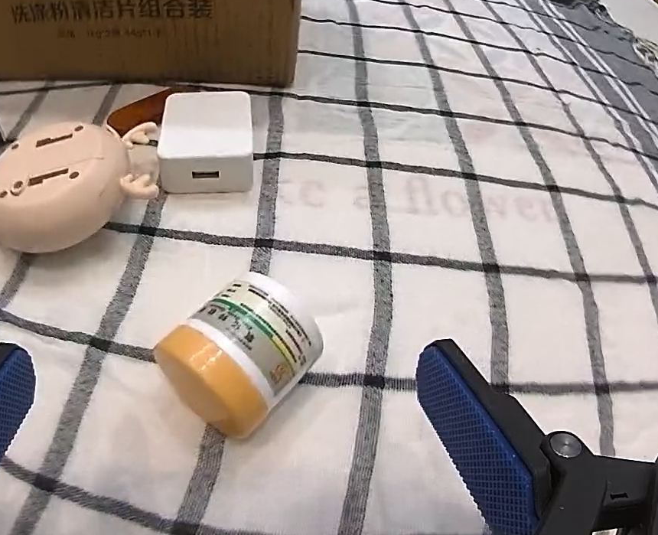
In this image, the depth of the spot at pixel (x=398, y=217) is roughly 0.221 m.
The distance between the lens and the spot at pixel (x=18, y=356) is 0.091 m.
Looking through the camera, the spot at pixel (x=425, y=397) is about 0.115 m away.
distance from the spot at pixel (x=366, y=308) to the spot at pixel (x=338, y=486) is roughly 0.071 m
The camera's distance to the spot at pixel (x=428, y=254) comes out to 0.209 m.
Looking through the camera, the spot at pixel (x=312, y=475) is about 0.147 m away.
